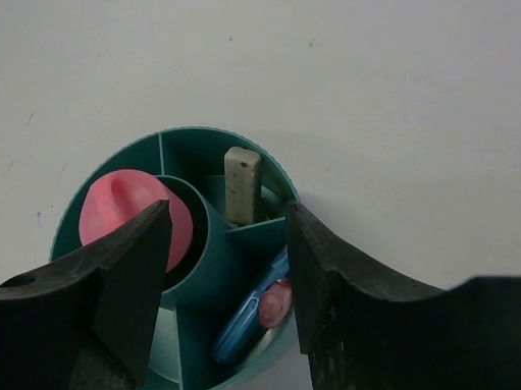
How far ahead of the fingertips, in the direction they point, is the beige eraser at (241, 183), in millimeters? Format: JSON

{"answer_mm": 60}

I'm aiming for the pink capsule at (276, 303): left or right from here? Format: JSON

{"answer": "right"}

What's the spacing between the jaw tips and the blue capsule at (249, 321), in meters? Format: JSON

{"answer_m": 0.093}

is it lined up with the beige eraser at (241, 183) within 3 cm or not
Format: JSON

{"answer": false}

